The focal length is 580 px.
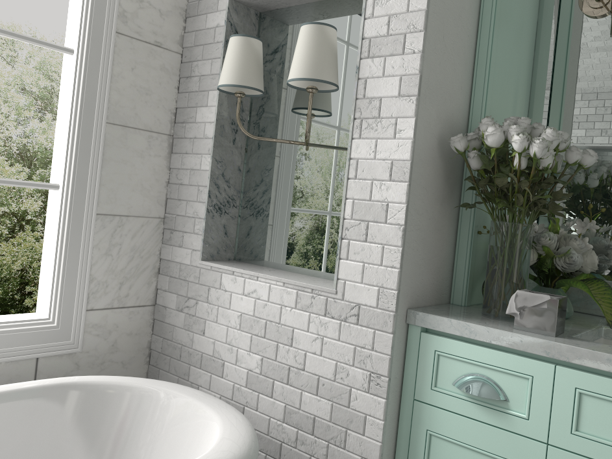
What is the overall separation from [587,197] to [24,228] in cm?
672

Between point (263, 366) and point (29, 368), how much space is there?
0.87 m

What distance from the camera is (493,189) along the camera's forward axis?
5.94 feet

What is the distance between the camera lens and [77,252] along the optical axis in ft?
7.38

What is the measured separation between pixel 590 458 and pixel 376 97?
1.18 m

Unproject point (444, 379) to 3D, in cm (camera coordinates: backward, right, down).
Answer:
(-175, 42, 45)

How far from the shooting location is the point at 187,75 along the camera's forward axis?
248 cm

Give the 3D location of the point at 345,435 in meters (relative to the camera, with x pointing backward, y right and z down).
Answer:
(-1.88, 0.13, 0.66)

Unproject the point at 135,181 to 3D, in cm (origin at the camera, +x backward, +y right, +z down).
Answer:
(-241, -71, -20)

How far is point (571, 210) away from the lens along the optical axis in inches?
86.8

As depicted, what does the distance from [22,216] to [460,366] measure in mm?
6683

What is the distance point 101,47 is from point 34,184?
591mm

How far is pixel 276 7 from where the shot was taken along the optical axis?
2.38 metres

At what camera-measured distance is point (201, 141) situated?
7.89 ft

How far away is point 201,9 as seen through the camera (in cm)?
244

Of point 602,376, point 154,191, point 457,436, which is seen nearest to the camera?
point 602,376

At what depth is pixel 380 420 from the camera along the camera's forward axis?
5.90 ft

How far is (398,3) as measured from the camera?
1.80 meters

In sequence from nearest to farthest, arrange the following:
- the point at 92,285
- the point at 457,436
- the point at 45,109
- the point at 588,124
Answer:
1. the point at 457,436
2. the point at 588,124
3. the point at 92,285
4. the point at 45,109

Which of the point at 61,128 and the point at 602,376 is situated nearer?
the point at 602,376

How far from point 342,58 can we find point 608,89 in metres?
1.00

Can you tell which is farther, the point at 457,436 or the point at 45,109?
the point at 45,109
